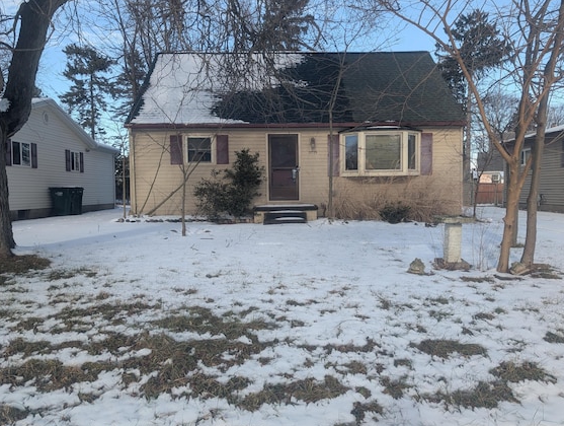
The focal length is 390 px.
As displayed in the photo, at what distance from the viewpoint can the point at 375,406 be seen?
2.44 m

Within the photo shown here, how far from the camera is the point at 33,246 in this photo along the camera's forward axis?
7.02 m

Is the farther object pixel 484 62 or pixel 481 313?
pixel 484 62

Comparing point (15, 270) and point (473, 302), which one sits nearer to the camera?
point (473, 302)

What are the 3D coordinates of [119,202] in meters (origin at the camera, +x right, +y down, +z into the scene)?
(-11.01, -0.73, 27.05)

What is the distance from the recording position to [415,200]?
11.3 meters

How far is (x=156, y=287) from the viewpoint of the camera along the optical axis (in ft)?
15.3

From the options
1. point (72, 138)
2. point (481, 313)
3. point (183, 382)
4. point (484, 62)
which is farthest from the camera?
point (72, 138)

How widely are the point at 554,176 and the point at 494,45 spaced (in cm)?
1385

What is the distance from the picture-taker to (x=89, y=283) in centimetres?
486

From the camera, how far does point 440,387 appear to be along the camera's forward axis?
2606 millimetres

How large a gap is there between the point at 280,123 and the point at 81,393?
33.2 feet

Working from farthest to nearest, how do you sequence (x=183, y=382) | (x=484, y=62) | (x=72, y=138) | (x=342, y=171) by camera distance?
(x=72, y=138), (x=342, y=171), (x=484, y=62), (x=183, y=382)

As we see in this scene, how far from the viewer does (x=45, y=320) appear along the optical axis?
3756 millimetres

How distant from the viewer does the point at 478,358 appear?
9.68ft

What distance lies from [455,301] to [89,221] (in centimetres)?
1138

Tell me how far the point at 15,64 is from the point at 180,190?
265 inches

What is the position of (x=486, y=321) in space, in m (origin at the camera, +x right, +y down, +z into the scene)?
(1.92, 1.01, 3.59)

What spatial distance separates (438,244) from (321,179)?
241 inches

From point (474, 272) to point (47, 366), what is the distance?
4921mm

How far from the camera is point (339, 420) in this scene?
2314mm

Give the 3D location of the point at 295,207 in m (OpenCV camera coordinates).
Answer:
(0.39, -0.17, 11.40)

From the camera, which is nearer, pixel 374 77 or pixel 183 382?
pixel 183 382
